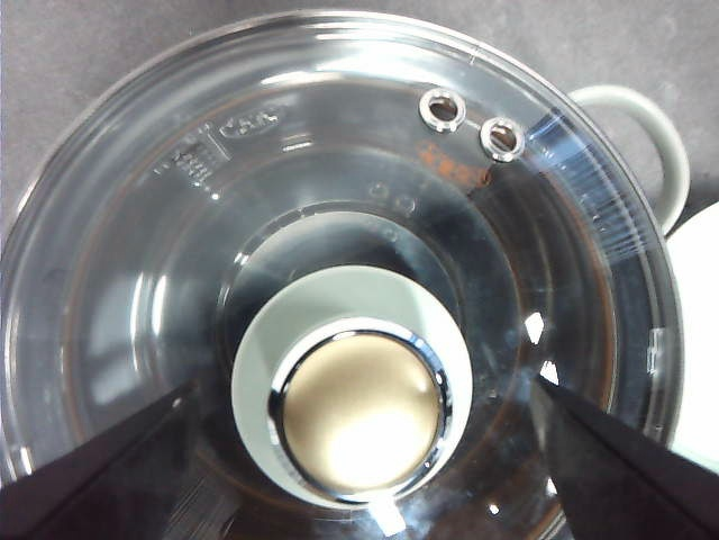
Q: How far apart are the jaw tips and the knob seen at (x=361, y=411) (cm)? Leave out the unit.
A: 0.5
